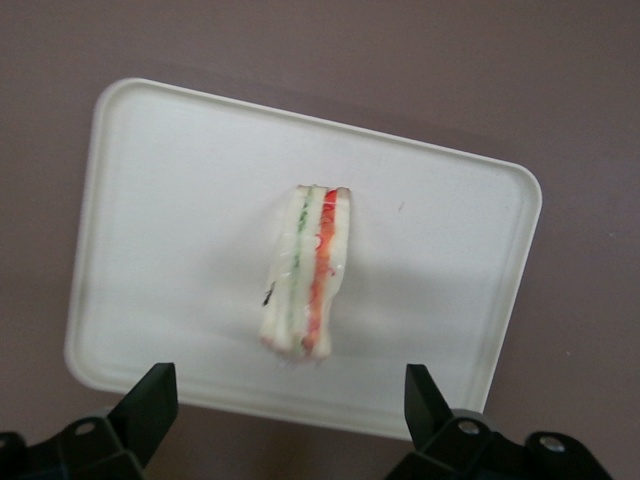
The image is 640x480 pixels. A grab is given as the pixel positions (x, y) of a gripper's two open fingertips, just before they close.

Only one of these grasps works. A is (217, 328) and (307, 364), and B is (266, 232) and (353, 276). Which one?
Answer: B

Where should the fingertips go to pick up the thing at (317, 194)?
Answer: [[261, 259], [353, 275]]

